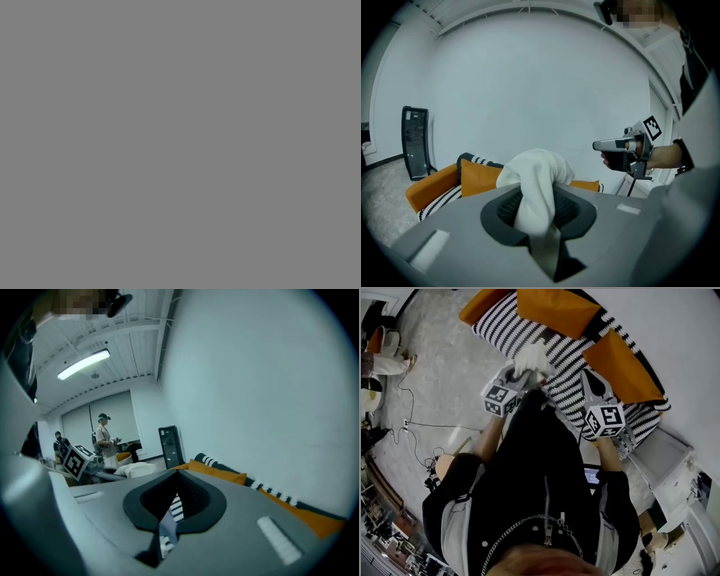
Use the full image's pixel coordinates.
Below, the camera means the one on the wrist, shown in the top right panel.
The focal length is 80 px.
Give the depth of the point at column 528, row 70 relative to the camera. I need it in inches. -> 25.1in
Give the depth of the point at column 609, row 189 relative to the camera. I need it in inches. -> 32.6in
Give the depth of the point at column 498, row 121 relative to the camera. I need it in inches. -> 28.2in
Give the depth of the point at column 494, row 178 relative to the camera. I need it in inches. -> 20.7in
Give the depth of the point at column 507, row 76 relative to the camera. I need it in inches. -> 25.4in
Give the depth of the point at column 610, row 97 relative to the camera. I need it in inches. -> 25.0in
